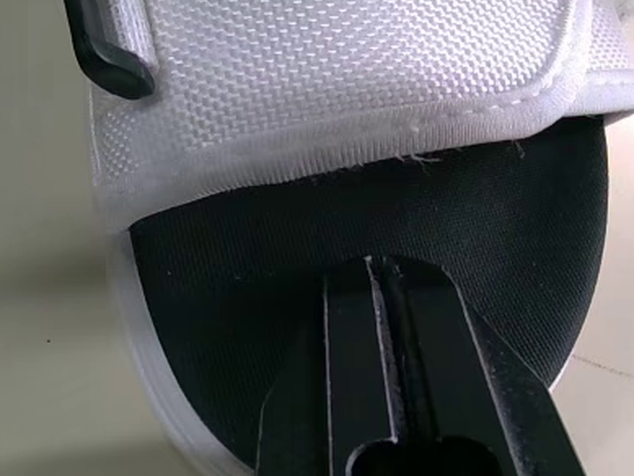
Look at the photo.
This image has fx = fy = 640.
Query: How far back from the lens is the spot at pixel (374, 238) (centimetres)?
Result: approximately 10.5 cm
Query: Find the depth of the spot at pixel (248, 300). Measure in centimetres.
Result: approximately 10.3 cm
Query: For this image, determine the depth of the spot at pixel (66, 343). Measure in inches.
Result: approximately 4.6 in
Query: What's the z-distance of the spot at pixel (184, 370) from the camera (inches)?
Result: approximately 4.0 in
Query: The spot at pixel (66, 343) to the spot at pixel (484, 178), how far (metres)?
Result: approximately 0.081 m
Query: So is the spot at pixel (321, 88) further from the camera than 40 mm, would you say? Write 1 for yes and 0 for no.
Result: 1
